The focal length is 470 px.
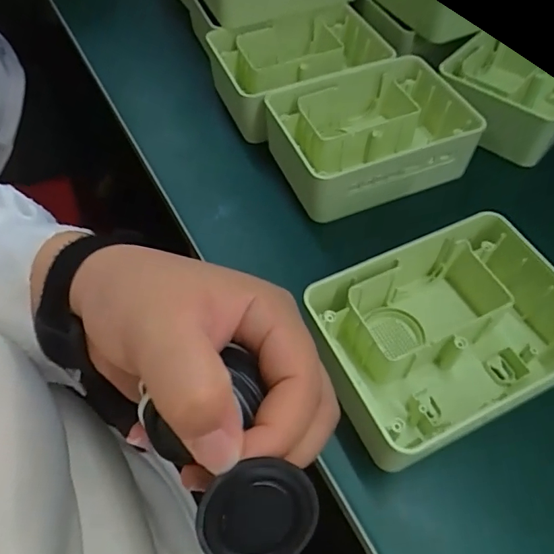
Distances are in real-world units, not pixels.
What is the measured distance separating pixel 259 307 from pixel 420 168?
0.729ft

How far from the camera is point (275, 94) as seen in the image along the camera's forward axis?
1.234ft

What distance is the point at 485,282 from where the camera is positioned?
0.33m

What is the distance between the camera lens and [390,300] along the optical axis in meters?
0.31

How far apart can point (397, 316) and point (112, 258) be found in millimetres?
187

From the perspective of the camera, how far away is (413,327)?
0.31 m

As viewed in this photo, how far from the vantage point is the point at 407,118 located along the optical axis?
38.0 centimetres

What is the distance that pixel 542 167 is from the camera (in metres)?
0.42

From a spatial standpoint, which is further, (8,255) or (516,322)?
(516,322)

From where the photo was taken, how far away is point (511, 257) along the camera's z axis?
309mm

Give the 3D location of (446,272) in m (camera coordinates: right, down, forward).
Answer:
(0.116, -0.003, 0.326)

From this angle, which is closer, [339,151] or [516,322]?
[516,322]

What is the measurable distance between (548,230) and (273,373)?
45.0 cm

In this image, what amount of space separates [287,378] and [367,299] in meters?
0.15

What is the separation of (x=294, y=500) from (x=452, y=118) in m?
0.34

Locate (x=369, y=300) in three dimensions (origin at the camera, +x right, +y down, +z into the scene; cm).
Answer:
(5.9, 1.5, 30.4)

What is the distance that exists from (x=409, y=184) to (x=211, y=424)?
275 millimetres

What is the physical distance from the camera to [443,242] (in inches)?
11.90

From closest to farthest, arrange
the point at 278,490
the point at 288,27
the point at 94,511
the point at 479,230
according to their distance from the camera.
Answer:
the point at 278,490 → the point at 94,511 → the point at 479,230 → the point at 288,27

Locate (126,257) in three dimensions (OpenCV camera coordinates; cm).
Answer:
(-6.5, -0.8, 20.6)

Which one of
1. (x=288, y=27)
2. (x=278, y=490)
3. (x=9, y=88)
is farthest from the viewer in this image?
(x=9, y=88)

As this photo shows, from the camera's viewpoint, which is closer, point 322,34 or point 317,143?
point 317,143

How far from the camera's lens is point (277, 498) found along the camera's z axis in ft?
0.50
